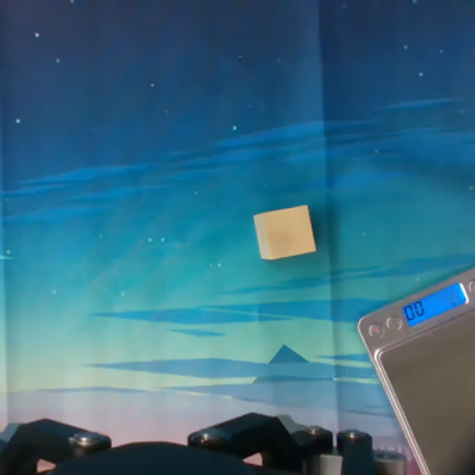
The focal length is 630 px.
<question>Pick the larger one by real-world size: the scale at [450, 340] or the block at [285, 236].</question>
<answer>the scale</answer>
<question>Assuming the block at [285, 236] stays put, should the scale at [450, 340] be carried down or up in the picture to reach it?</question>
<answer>up</answer>
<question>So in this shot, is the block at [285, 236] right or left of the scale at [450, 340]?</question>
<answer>left</answer>
